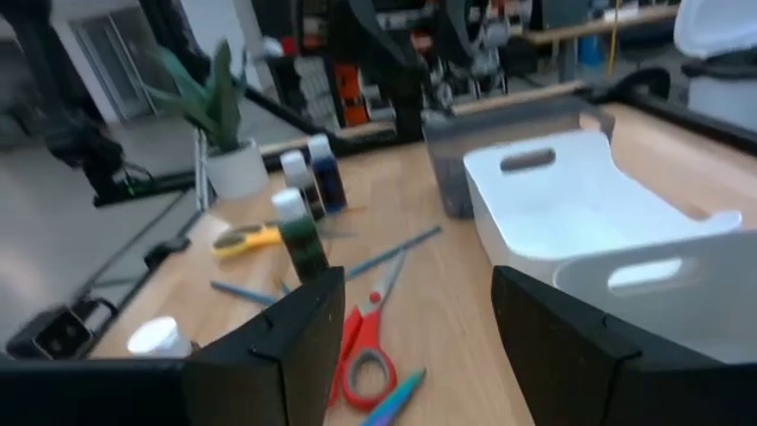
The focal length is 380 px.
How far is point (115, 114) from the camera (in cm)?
498.8
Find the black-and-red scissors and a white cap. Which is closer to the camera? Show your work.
Black-and-red scissors: at (361, 349), depth ≈ 29.1 cm
White cap: at (290, 207), depth ≈ 34.5 cm
Comparison: 29.1 < 34.5
Closer to the camera: black-and-red scissors
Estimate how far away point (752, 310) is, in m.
0.234
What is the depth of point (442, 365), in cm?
27.4
